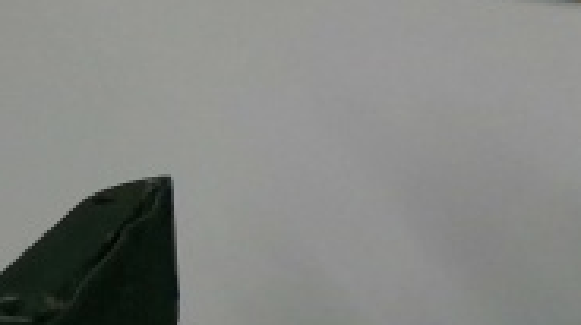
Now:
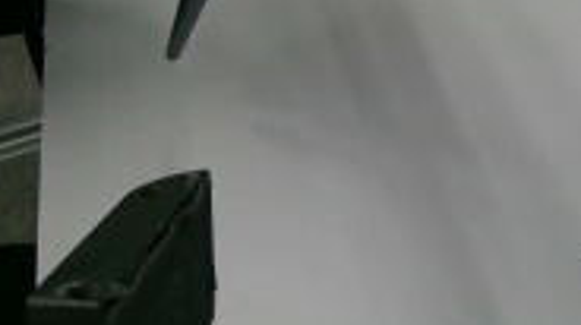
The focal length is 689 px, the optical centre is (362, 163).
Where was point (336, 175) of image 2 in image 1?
out of view
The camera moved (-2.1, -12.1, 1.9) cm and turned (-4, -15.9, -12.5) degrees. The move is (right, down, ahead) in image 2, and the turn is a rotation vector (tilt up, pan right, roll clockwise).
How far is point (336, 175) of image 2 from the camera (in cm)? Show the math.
Same point in image 1: out of view, so can't triangulate
Estimated depth: about 26.5 cm
